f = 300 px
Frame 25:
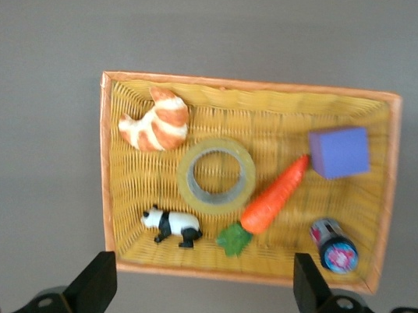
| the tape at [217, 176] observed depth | 18.7 inches. |
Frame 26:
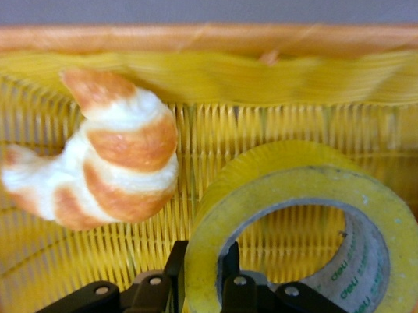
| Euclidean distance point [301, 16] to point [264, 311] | 6.4 inches. |
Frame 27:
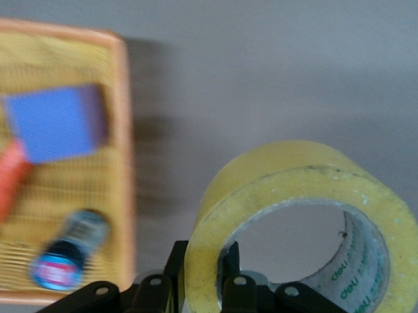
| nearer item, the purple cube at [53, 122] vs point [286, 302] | Point [286, 302]. |
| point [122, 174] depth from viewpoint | 11.1 inches. |
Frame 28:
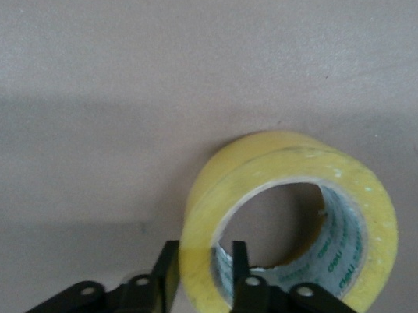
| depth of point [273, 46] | 6.7 inches. |
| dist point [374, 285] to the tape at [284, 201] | 2.6 inches. |
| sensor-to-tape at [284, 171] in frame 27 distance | 4.8 inches. |
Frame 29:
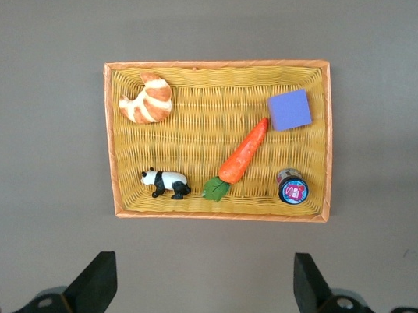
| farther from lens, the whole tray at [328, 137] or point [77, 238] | Point [77, 238]. |
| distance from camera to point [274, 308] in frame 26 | 4.3 inches. |
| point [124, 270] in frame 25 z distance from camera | 17.8 inches. |
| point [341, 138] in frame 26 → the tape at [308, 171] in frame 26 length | 3.4 inches. |
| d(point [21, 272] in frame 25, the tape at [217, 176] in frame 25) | 14.8 inches. |
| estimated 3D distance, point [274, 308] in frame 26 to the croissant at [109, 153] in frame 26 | 4.1 inches. |
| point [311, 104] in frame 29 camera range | 21.3 inches. |
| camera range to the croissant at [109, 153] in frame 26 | 6.1 inches. |
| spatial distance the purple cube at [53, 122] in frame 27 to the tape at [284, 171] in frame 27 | 8.8 inches. |
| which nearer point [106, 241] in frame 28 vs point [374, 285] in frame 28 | Point [374, 285] in frame 28. |
